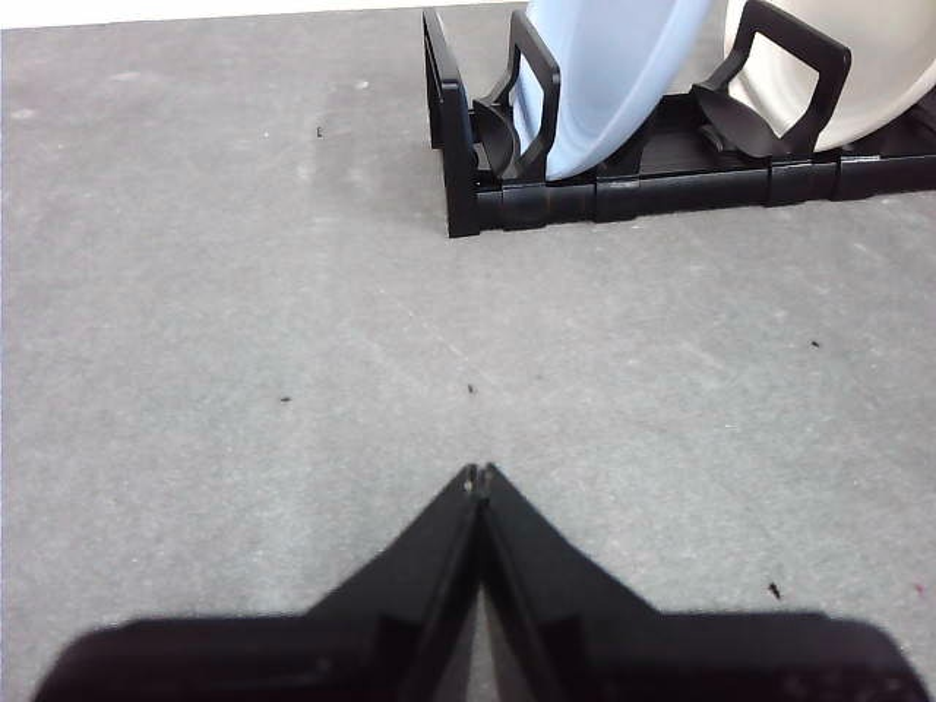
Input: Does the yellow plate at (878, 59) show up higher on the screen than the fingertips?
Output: Yes.
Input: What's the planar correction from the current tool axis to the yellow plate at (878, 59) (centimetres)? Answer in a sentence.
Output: The gripper should go 20.9 cm right and 9.3 cm up.
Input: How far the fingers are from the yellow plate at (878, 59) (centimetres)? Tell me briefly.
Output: Around 36.0 cm to the yellow plate at (878, 59).
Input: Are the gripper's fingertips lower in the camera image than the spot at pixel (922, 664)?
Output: No.
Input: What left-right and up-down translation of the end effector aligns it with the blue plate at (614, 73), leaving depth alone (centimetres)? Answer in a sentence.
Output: Translate 6.9 cm right and 8.5 cm up.
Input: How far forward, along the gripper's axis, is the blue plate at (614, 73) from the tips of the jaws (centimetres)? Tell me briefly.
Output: Looks like 26.6 cm.
